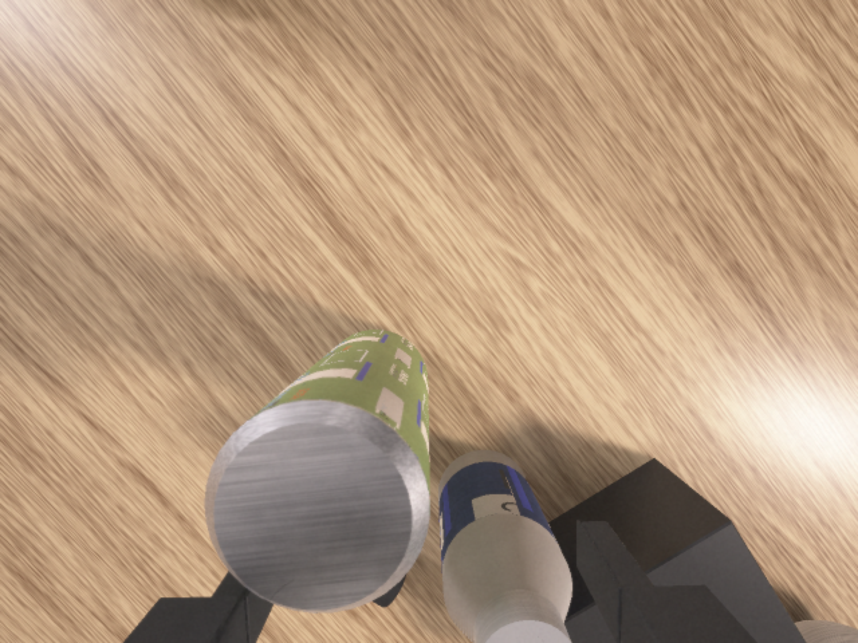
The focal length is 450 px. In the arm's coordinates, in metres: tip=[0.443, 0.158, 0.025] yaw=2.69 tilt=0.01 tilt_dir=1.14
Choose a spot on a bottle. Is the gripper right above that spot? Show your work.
Bottle: at (499, 555)
Going straight down, the gripper lands at: (429, 436)
Gap right in the image ~ 0.024 m
Gap up in the image ~ -0.013 m
Image right, in the arm's axes = (cos(yaw), sin(yaw)) = (cos(2.69), sin(2.69)) = (-0.900, 0.436)
Image up, in the arm's axes = (-sin(yaw), cos(yaw)) = (-0.436, -0.900)
Move = gap right * image right + gap up * image up = 0.024 * (-0.900, 0.436) + (-0.013) * (-0.436, -0.900) = (-0.016, 0.022) m
Target = tip + move = (0.443, 0.158) + (-0.016, 0.022) = (0.427, 0.180) m
Distance to move = sqrt((-0.016)**2 + 0.022**2) = 0.027 m
Lined up (within 0.02 m)? 0.027 >= 0.02, so no
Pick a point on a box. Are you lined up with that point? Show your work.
Box: at (672, 553)
Going straight down, the gripper lands at: (429, 436)
Gap right in the image ~ 0.097 m
Gap up in the image ~ -0.028 m
Image right, in the arm's axes = (cos(yaw), sin(yaw)) = (cos(2.69), sin(2.69)) = (-0.900, 0.436)
Image up, in the arm's axes = (-sin(yaw), cos(yaw)) = (-0.436, -0.900)
Move = gap right * image right + gap up * image up = 0.097 * (-0.900, 0.436) + (-0.028) * (-0.436, -0.900) = (-0.075, 0.067) m
Target = tip + move = (0.443, 0.158) + (-0.075, 0.067) = (0.368, 0.225) m
Distance to move = sqrt((-0.075)**2 + 0.067**2) = 0.101 m
Lined up (within 0.02 m)? 0.101 >= 0.02, so no
